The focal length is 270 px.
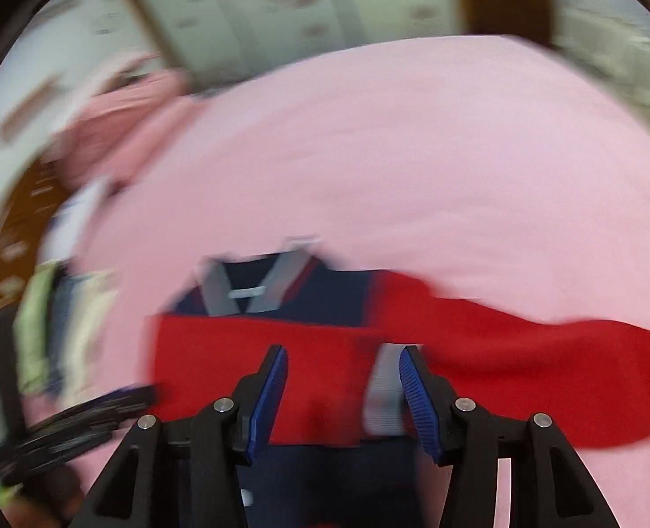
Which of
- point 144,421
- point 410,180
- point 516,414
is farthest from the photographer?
point 410,180

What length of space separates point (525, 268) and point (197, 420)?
0.217 meters

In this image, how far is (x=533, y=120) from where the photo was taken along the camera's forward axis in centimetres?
26.2

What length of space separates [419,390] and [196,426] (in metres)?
0.075

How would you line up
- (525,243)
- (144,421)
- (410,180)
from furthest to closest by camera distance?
(410,180) > (525,243) > (144,421)

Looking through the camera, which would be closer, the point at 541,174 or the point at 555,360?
the point at 555,360

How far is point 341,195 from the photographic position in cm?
27.2

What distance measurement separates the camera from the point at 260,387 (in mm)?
85

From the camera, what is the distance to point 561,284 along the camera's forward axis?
0.146 meters

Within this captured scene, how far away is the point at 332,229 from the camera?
248mm

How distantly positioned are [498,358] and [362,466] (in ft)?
0.341

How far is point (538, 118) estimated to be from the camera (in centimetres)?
26.2

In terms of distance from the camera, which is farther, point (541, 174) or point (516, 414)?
point (541, 174)

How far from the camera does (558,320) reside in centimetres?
13.3

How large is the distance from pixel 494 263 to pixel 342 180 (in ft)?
0.582

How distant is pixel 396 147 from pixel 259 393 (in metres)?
0.298

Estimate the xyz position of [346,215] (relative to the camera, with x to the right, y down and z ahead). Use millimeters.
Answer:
(20, -45, 253)

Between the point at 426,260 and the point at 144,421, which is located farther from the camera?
the point at 426,260

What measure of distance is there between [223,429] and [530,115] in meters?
0.469

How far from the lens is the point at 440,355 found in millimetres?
150

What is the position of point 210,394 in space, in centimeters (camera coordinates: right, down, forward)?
(-9.4, 10.3, 18.8)

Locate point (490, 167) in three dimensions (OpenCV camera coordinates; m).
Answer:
(0.168, -0.104, 0.233)

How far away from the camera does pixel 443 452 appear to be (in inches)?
2.23
